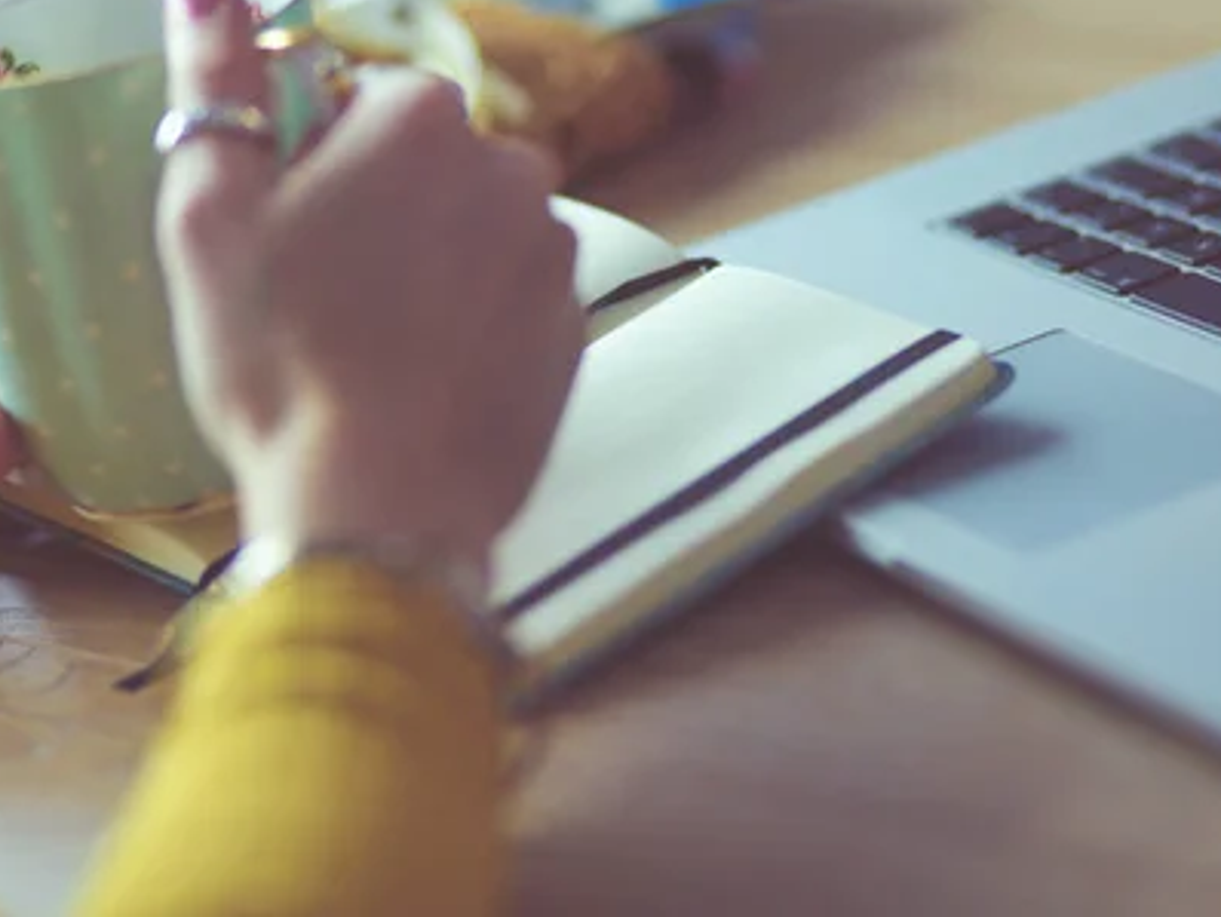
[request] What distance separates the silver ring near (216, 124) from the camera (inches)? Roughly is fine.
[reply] 22 inches
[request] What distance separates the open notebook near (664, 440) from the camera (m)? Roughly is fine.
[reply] 0.62 meters
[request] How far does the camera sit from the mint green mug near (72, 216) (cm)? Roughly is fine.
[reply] 60 centimeters
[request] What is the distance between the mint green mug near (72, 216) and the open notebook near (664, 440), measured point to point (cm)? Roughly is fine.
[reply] 12 centimeters
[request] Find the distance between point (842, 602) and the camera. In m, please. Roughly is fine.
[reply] 0.60 meters
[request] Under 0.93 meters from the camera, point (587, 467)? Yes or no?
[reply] yes
